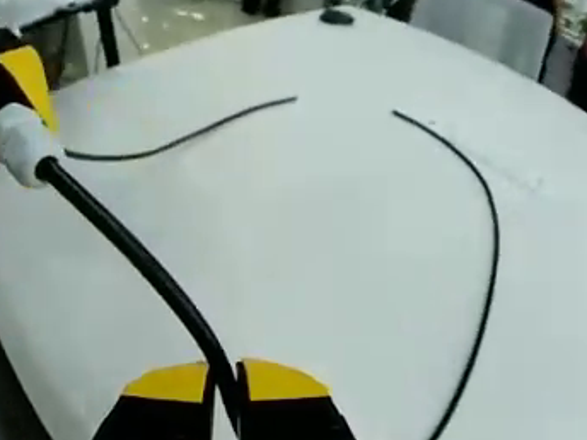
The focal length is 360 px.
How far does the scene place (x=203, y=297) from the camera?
0.279 metres

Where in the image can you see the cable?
(139, 258)

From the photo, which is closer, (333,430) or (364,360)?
(333,430)

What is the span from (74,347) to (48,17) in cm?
51.1

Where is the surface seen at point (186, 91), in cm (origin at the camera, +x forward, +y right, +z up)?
(51.4, -16.0, 19.9)

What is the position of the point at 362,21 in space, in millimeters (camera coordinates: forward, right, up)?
(939, 230, 569)

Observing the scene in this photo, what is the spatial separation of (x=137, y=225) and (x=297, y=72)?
1.379 ft

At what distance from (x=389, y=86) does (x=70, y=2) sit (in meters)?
0.572

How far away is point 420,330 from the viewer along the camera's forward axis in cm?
28.4

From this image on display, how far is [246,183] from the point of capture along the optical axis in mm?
382

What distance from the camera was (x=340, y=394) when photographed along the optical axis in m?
0.239

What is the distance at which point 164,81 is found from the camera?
0.536 metres

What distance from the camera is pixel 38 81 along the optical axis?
0.351ft

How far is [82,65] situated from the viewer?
5.667 ft

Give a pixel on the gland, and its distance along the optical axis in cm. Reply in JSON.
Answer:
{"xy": [17, 144], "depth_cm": 8.4}

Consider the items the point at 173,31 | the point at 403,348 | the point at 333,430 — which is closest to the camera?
the point at 333,430

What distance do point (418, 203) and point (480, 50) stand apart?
856mm

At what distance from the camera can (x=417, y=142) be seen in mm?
484

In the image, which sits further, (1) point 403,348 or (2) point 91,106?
(2) point 91,106
